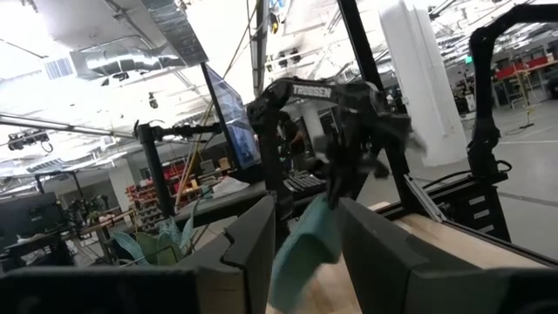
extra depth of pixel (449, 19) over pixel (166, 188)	3.56 meters
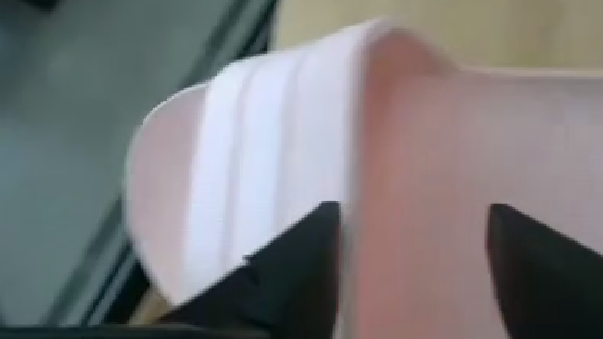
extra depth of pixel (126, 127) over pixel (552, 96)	1.72 meters
